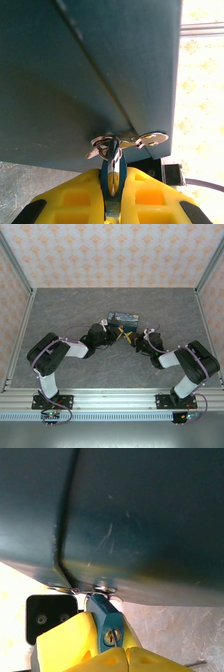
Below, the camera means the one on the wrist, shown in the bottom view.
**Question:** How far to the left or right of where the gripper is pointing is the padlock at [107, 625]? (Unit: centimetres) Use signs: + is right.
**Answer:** -1.1

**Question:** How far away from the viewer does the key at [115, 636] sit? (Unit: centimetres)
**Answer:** 11.4

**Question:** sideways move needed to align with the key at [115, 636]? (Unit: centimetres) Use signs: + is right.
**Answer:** -0.7

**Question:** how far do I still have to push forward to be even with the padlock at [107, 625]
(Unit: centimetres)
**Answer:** 2.1

